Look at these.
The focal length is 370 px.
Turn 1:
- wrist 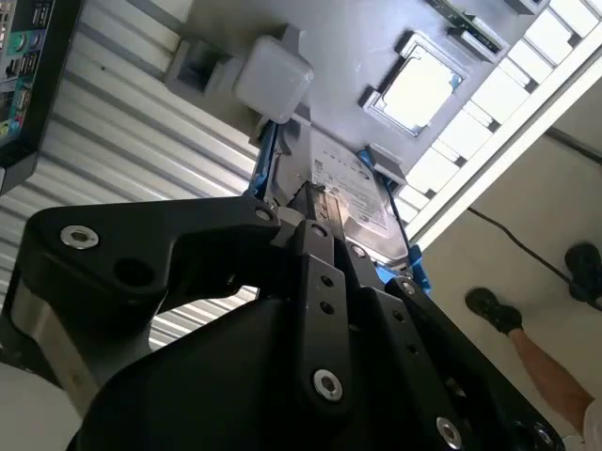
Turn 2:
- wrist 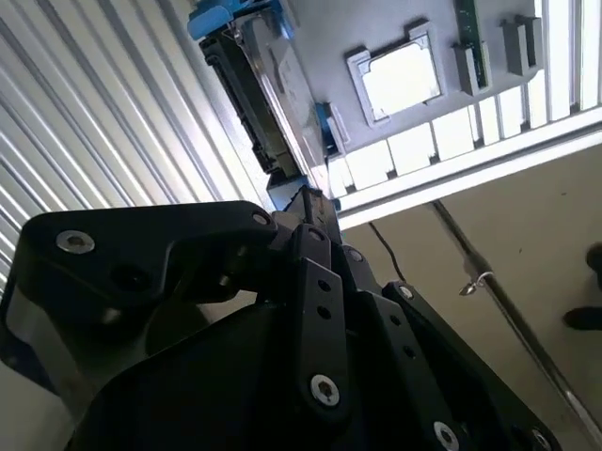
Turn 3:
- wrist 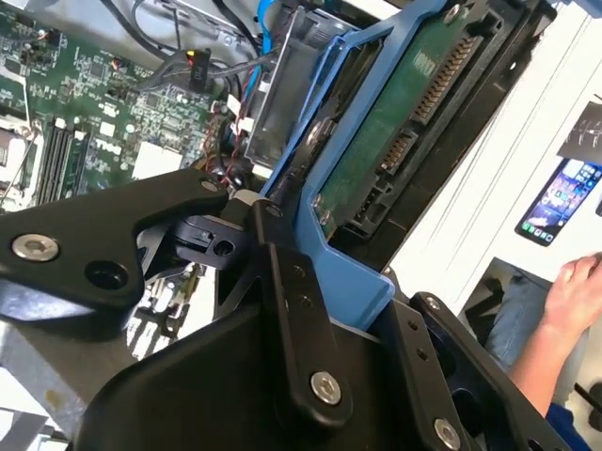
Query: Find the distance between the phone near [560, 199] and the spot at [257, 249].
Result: 72.1 cm
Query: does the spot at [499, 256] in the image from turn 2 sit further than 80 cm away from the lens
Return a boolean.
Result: True
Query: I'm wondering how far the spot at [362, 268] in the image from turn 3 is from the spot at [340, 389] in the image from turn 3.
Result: 4.7 cm
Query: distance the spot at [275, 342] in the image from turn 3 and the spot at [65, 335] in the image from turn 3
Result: 3.7 cm
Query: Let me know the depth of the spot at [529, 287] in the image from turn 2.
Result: 154.1 cm
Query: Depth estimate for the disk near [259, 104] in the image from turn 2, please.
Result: 15.5 cm
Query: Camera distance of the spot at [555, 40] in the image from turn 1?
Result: 28.5 cm
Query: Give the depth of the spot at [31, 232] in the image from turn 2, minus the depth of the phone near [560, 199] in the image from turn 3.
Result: -57.9 cm
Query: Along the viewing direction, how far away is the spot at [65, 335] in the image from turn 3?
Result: 6.4 cm
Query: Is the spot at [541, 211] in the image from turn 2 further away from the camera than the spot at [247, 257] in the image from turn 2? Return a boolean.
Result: True
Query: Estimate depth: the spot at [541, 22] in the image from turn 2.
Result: 25.7 cm
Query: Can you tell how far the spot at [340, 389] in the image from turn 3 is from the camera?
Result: 6.7 cm
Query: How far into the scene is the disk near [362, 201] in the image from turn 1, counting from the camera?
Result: 24.6 cm
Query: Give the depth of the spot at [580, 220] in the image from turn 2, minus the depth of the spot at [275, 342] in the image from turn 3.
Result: 127.9 cm
